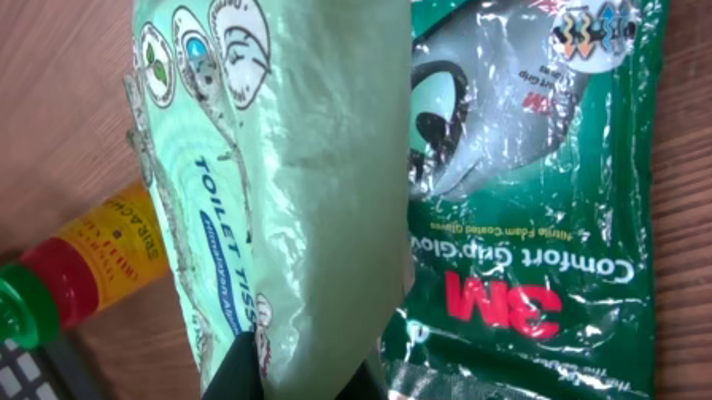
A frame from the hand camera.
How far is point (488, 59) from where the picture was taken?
I'd estimate 241 millimeters.
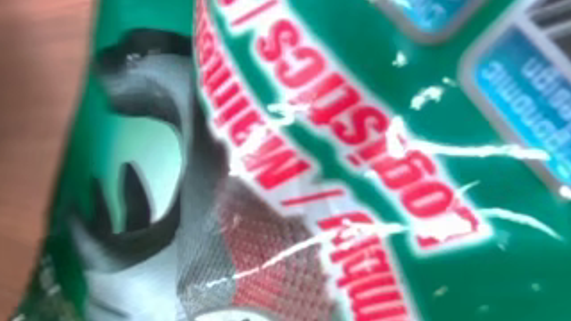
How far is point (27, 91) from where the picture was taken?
I'd estimate 389 millimeters.
